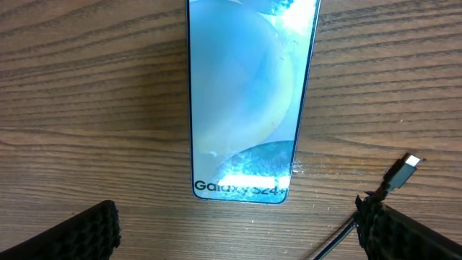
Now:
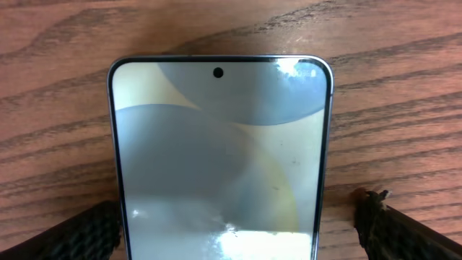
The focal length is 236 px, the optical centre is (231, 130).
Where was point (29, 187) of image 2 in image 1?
[128, 57]
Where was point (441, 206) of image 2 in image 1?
[386, 82]
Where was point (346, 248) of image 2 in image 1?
[323, 109]
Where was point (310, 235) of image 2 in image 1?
[300, 91]
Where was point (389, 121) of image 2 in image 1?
[358, 21]
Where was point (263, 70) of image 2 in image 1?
out of view
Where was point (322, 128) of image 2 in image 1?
[313, 19]
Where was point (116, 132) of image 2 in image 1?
[189, 17]
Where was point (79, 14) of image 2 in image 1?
out of view
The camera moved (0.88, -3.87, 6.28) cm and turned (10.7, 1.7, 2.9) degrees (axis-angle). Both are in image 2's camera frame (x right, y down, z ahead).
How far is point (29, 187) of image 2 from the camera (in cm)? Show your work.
Same point in image 1: (128, 57)
Lens distortion: small
Corrected for the turn = (128, 57) rotated by (-10.7, -1.7, -2.9) degrees = (121, 108)
Shift in x = 121 − 29 = 92 px
Pixels from centre = 121 − 231 = -110 px
Depth = (focal length × move right − pixels from centre × move ahead) / shift = (236 × 0.88 − (-110) × 6.28) / 92 = (207.68 − (-690.8)) / 92 = 898.48 / 92 = 9.8 cm
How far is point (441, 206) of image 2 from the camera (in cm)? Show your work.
Same point in image 1: (386, 82)
Lens distortion: small
Corrected for the turn = (386, 82) rotated by (-10.7, -1.7, -2.9) degrees = (371, 120)
Shift in y = 120 − 206 = -86 px
Pixels from centre = 120 − 130 = -10 px
Depth = (focal length × move down − pixels from centre × move ahead) / shift = (236 × (-3.87) − (-10) × 6.28) / (-86) = (-913.32 − (-62.8)) / (-86) = -850.52 / (-86) = 9.9 cm
